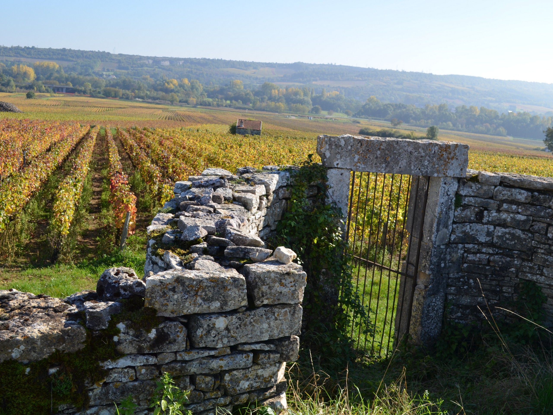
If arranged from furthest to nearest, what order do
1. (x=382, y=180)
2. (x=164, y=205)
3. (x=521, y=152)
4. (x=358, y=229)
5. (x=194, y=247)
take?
(x=521, y=152)
(x=382, y=180)
(x=358, y=229)
(x=164, y=205)
(x=194, y=247)

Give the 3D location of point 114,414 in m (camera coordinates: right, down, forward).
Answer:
(-0.99, 1.27, 2.43)

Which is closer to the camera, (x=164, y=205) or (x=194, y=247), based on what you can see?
(x=194, y=247)

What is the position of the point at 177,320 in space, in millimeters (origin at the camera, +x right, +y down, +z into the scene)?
(-648, 739, 2580)

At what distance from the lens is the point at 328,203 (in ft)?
18.7

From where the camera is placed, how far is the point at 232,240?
3.32 m

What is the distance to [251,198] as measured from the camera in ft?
14.7

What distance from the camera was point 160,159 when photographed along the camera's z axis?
1870 centimetres

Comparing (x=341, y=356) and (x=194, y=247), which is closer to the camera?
(x=194, y=247)

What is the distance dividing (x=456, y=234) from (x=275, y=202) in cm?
268

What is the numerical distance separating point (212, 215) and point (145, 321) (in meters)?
1.62

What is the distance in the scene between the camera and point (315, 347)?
16.9ft

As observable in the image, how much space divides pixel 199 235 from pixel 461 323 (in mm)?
4553

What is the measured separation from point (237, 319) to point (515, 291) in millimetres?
4793

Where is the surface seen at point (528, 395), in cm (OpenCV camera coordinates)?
(257, 192, 403)

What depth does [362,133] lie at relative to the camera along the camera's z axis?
71938 millimetres

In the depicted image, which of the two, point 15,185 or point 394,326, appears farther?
point 15,185

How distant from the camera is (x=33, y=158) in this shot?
57.2ft

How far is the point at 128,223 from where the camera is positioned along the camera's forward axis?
31.1 ft

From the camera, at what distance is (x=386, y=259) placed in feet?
30.9

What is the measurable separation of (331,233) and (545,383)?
2.85m

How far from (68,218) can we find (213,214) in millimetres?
6645

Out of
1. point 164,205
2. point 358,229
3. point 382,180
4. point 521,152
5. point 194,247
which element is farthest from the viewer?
point 521,152
